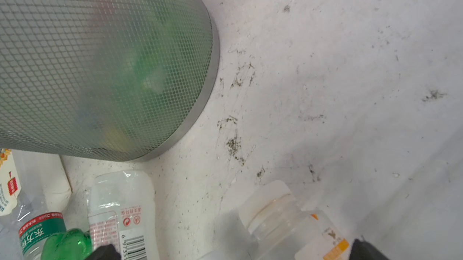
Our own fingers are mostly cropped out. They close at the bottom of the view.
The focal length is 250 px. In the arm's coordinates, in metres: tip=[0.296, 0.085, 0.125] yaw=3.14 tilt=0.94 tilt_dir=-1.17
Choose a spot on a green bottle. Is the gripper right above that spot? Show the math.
Green bottle: pixel (68, 246)
Spot straight below the gripper: (281, 246)
Offset right in the picture ~ -0.194 m
Offset up in the picture ~ -0.009 m
Picture right, in the arm's axes = (cos(yaw), sin(yaw)) = (cos(3.14), sin(3.14)) = (-1.000, 0.002)
Picture up, in the arm's axes = (-sin(yaw), cos(yaw)) = (-0.002, -1.000)
Move = offset right * picture right + offset up * picture up = -0.194 * (-1.000, 0.002) + (-0.009) * (-0.002, -1.000) = (0.194, 0.009) m
New position = tip + move = (0.296, 0.085) + (0.194, 0.009) = (0.490, 0.094) m
Distance to move = sqrt(0.194**2 + 0.009**2) = 0.194 m
Lined up (within 0.02 m)? 0.194 >= 0.02, so no
